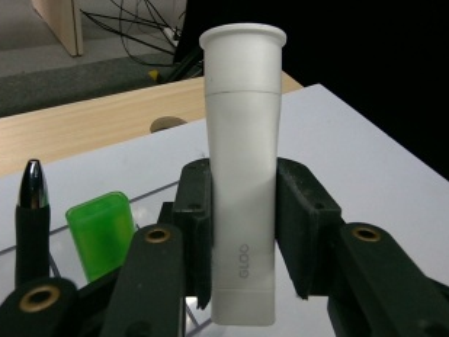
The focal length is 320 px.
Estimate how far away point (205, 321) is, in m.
0.211
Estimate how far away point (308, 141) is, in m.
0.376
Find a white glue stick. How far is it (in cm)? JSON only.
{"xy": [243, 169], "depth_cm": 8.3}
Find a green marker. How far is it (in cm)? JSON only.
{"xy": [100, 231], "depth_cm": 12.5}
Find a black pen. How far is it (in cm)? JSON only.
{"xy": [32, 221], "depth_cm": 11.0}
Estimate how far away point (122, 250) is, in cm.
13.5
